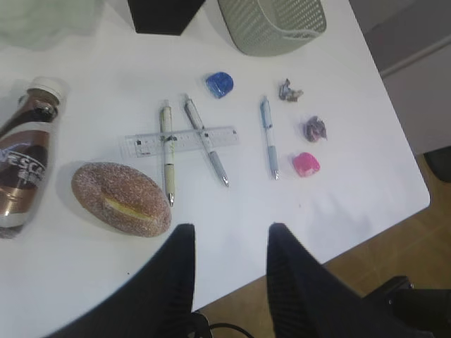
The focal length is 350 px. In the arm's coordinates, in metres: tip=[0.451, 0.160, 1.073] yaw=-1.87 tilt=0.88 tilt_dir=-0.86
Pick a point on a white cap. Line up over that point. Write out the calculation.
White cap: pixel (51, 84)
Going straight down, the gripper lands at: (70, 269)
Offset right in the picture ≈ -0.052 m
Offset up in the picture ≈ 0.184 m
Picture right, in the arm's axes = (cos(yaw), sin(yaw)) = (cos(-1.87), sin(-1.87)) = (-0.295, -0.956)
Picture up, in the arm's axes = (-sin(yaw), cos(yaw)) = (0.956, -0.295)
Move = offset right * picture right + offset up * picture up = -0.052 * (-0.295, -0.956) + 0.184 * (0.956, -0.295) = (0.191, -0.005) m
New position = tip + move = (0.451, 0.160) + (0.191, -0.005) = (0.642, 0.155) m
Length of the move = sqrt(0.191^2 + (-0.005)^2) = 0.191 m
Lined up already (within 0.02 m)? 0.191 >= 0.02, so no
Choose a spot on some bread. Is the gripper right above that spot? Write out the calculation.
Bread: pixel (115, 191)
Going straight down, the gripper lands at: (70, 269)
Offset right in the picture ≈ 0.020 m
Offset up in the picture ≈ 0.073 m
Picture right, in the arm's axes = (cos(yaw), sin(yaw)) = (cos(-1.87), sin(-1.87)) = (-0.295, -0.956)
Picture up, in the arm's axes = (-sin(yaw), cos(yaw)) = (0.956, -0.295)
Move = offset right * picture right + offset up * picture up = 0.020 * (-0.295, -0.956) + 0.073 * (0.956, -0.295) = (0.064, -0.041) m
New position = tip + move = (0.451, 0.160) + (0.064, -0.041) = (0.515, 0.119) m
Length of the move = sqrt(0.064^2 + (-0.041)^2) = 0.076 m
Lined up (within 0.02 m)? 0.076 >= 0.02, so no
